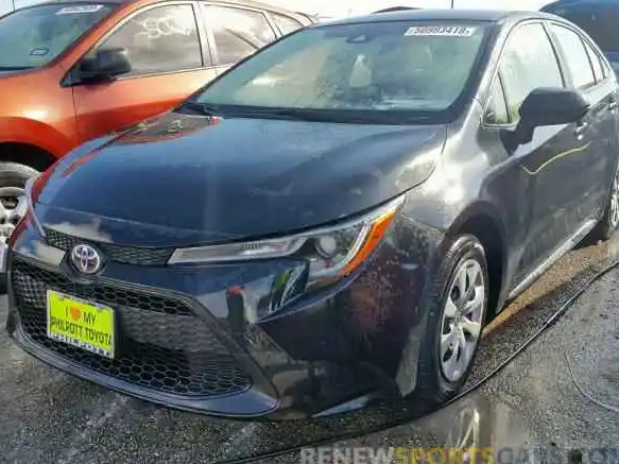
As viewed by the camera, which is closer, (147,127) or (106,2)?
(147,127)

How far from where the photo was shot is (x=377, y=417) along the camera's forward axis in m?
2.60

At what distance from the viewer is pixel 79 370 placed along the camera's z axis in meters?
2.34

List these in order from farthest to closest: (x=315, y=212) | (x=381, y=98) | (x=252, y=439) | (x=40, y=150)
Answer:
(x=40, y=150)
(x=381, y=98)
(x=252, y=439)
(x=315, y=212)

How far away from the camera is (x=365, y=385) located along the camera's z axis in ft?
7.09

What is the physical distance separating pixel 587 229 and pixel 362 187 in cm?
231

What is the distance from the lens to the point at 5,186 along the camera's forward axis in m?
3.73

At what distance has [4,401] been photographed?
274cm

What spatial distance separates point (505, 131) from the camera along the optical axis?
2860mm

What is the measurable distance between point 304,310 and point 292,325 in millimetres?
56

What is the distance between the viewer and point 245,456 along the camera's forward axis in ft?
7.84

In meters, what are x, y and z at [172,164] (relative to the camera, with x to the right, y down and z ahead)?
(-0.49, -0.24, 2.47)

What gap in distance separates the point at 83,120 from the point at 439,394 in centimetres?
257

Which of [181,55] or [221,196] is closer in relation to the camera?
[221,196]

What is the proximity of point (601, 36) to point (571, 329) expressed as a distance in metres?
5.42

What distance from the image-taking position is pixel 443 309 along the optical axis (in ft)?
7.80

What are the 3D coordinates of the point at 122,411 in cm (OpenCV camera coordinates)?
(-72, 69, 267)

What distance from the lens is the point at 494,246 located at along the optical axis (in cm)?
281

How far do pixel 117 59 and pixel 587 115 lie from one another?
2605mm

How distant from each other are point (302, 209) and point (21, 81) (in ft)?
7.66

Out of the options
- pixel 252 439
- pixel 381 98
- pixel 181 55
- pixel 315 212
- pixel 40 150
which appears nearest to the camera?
pixel 315 212

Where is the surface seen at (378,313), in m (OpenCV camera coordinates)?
(0.21, 0.25, 2.12)

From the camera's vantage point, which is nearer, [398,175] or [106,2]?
[398,175]
